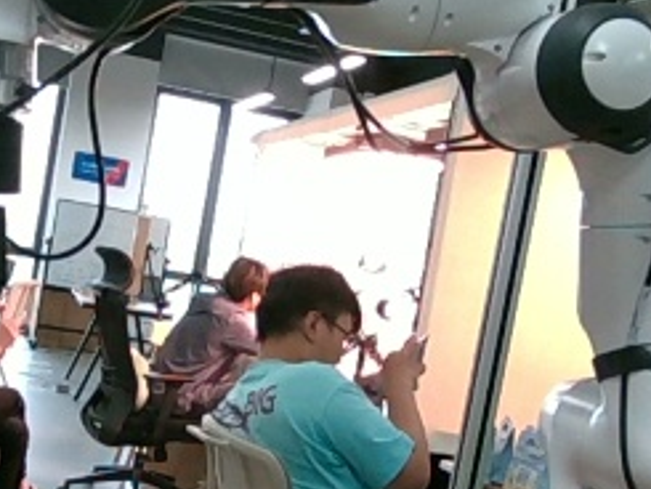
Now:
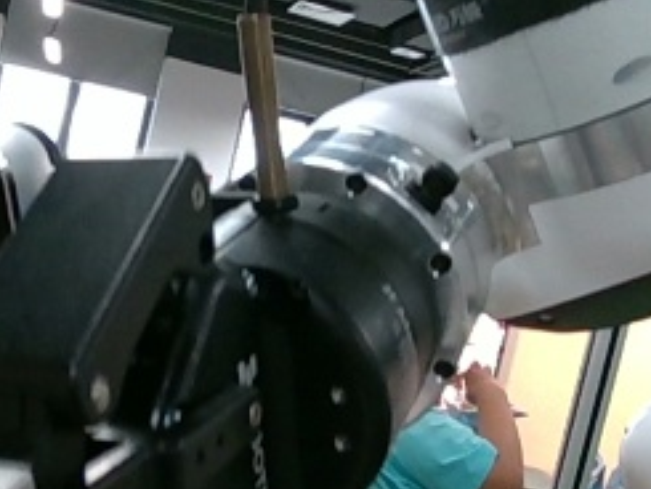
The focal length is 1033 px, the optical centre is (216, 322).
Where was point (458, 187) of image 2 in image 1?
moved
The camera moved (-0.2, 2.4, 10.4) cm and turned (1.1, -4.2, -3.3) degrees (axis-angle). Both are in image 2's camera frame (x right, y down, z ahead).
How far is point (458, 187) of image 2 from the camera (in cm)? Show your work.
Match in image 1: it moved, so can't triangulate
Estimated depth ~ 27.0 cm
